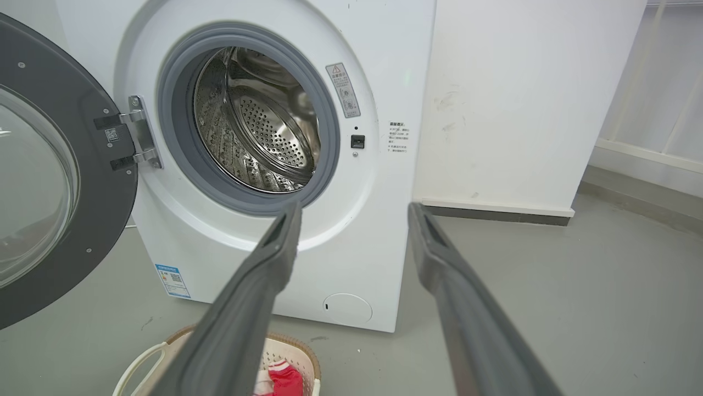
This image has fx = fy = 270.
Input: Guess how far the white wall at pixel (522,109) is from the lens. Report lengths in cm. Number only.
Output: 90.5
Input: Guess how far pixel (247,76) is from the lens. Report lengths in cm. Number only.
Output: 80.7
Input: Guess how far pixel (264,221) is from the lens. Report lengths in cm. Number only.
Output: 56.0
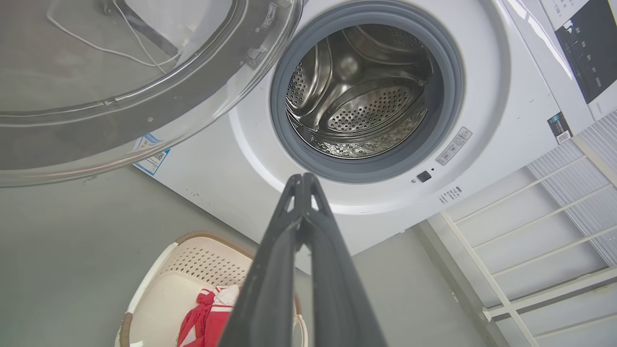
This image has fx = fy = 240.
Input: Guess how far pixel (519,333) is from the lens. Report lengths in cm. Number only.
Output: 142.8
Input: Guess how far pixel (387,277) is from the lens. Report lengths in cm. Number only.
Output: 109.4
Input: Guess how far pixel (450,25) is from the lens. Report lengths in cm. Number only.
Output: 35.2
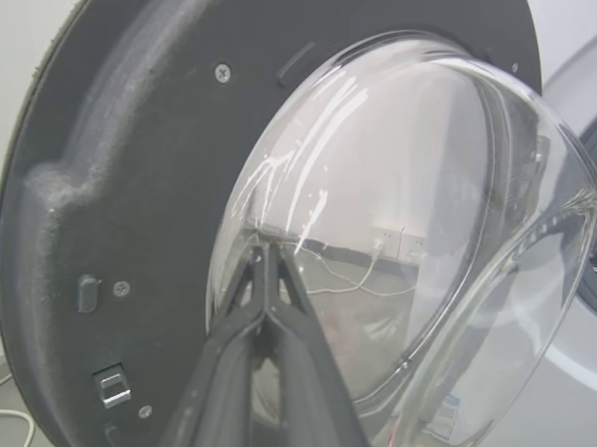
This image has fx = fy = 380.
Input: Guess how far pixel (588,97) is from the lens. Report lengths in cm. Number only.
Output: 41.7
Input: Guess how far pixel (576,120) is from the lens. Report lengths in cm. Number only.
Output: 42.8
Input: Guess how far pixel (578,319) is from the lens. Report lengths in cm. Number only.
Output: 49.1
